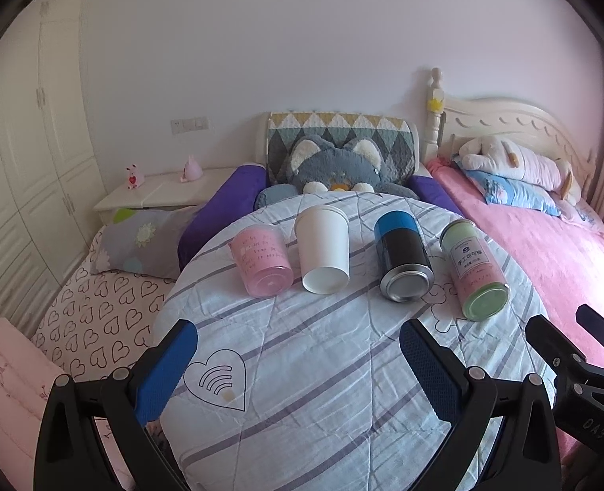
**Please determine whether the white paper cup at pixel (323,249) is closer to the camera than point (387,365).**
No

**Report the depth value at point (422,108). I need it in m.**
About 0.981 m

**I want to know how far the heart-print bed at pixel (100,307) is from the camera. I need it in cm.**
About 74.1 cm

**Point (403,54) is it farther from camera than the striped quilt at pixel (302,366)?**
Yes

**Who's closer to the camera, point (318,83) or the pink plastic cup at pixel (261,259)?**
The pink plastic cup at pixel (261,259)

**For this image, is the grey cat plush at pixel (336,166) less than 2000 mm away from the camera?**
Yes

